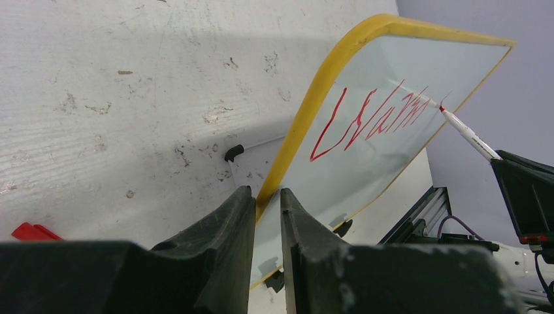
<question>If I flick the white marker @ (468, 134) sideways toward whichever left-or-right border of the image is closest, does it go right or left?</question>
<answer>right</answer>
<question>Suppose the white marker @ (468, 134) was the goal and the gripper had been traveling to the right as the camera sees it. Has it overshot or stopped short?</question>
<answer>stopped short</answer>
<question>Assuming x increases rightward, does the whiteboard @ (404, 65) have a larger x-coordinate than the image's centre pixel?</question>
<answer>yes</answer>
